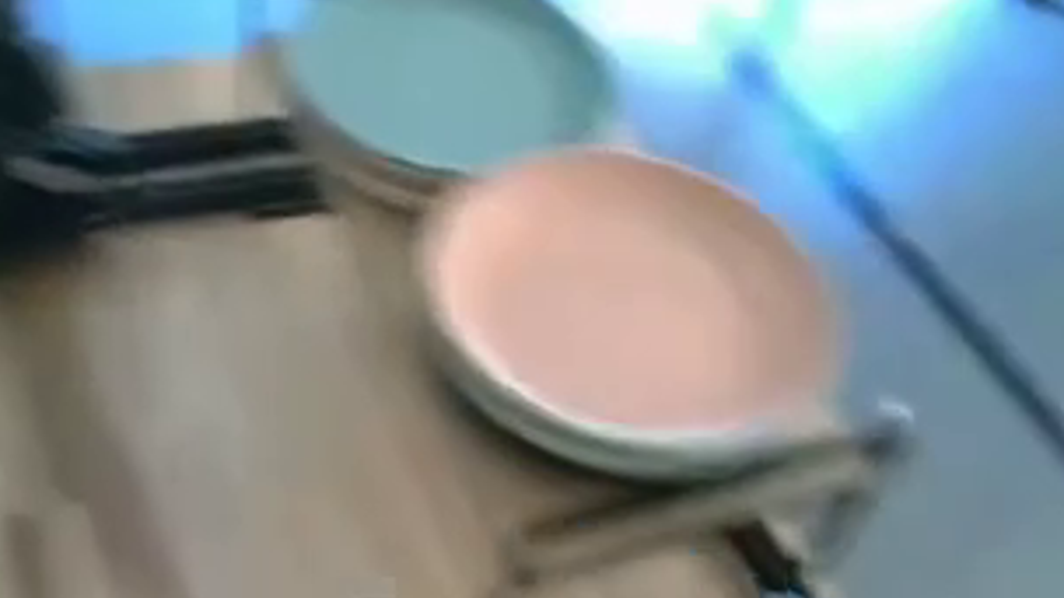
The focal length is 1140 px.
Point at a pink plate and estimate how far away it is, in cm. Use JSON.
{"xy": [628, 295], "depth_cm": 56.1}
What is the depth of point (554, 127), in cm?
63.7
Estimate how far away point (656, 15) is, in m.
2.705
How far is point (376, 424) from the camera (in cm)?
72.1
